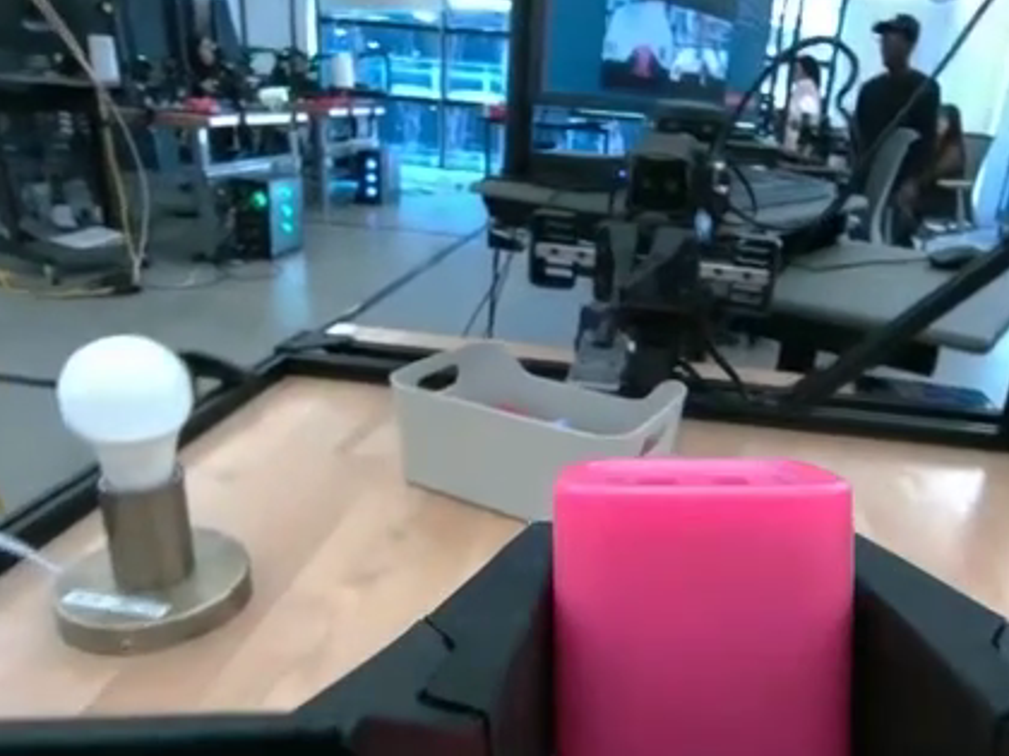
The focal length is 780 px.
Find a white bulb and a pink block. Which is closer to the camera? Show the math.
White bulb: at (121, 385), depth: about 37.5 cm
Pink block: at (705, 565), depth: about 8.0 cm
Compare the depths: 8.0 < 37.5
Answer: pink block
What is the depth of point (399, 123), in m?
5.115
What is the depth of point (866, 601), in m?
0.086
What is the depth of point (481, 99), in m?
5.075
